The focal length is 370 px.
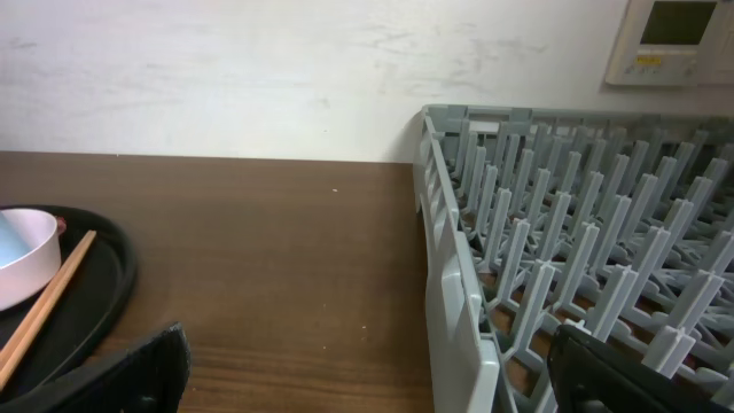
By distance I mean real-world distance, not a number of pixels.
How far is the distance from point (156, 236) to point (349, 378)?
29.2 centimetres

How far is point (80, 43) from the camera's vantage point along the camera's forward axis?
1.823 ft

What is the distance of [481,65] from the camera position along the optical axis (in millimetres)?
542

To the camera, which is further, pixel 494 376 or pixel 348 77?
pixel 348 77

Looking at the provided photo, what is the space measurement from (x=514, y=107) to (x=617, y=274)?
1.244ft

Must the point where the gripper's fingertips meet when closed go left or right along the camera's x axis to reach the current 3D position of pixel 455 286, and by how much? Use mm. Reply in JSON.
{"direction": "right", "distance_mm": 59}

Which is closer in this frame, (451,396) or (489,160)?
(451,396)

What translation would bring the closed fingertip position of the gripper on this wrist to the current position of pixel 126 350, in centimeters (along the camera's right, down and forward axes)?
(-4.7, -0.6, -2.1)

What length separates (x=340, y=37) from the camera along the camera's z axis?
53.5cm

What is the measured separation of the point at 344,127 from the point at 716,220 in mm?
512

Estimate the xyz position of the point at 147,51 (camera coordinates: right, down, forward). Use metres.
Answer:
(-0.327, -0.233, 0.558)

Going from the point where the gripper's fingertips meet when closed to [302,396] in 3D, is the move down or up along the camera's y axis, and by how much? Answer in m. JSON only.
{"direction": "down", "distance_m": 0.099}

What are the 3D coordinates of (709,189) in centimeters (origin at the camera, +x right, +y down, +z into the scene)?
(34.5, -1.5, 36.8)

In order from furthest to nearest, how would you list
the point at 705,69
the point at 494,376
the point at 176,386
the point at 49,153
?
the point at 49,153 → the point at 705,69 → the point at 494,376 → the point at 176,386

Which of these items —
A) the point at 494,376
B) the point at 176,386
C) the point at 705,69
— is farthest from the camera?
the point at 705,69

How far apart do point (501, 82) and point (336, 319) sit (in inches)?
16.88

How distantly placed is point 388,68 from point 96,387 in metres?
0.548

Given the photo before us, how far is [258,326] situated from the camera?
1.033ft

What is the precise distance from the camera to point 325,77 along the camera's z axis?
0.563 metres

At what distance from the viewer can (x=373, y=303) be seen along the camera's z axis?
0.343 metres

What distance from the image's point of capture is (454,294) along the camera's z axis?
0.235m

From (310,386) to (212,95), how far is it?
0.484 metres

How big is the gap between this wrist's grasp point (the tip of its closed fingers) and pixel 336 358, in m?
0.212

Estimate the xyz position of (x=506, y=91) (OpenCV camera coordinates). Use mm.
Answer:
(215, -171, 558)

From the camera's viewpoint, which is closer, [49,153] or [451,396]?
[451,396]

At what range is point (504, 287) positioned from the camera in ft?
1.056

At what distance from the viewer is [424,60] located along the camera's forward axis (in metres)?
0.542
